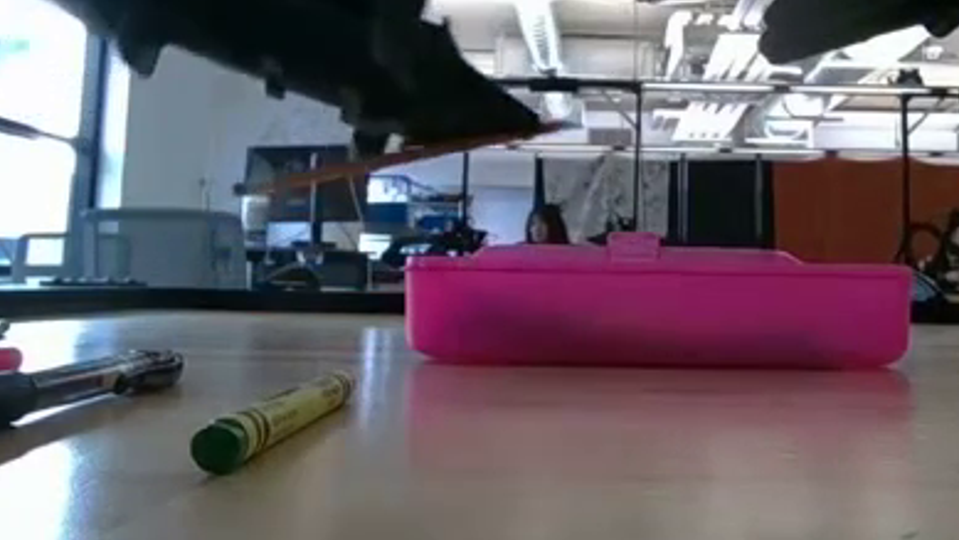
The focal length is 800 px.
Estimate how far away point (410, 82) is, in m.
0.422
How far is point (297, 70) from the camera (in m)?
0.418
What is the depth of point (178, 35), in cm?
40.9
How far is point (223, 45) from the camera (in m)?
0.411
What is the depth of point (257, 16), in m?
0.407
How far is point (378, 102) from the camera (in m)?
0.447
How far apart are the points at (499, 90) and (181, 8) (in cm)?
16.4
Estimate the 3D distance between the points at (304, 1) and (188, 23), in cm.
5.7
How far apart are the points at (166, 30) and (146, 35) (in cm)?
1.1
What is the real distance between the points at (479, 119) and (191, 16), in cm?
15.2
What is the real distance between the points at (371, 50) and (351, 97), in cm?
6.4
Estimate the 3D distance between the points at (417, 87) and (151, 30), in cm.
13.8
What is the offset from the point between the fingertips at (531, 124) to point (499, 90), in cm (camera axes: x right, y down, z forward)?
-1.7, -1.8, -1.6
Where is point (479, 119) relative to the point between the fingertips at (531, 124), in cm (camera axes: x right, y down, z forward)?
-2.6, 0.0, -2.6
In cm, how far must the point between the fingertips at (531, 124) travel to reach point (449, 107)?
5.5
